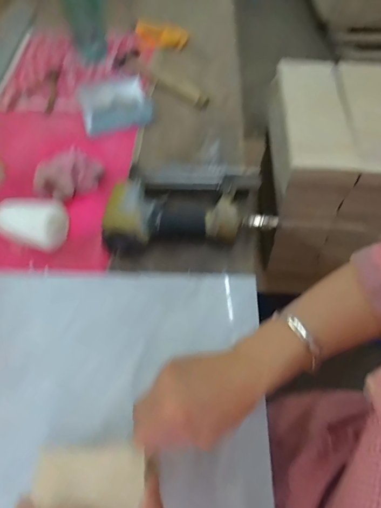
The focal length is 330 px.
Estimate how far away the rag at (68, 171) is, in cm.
54.9
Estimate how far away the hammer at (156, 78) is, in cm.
69.9
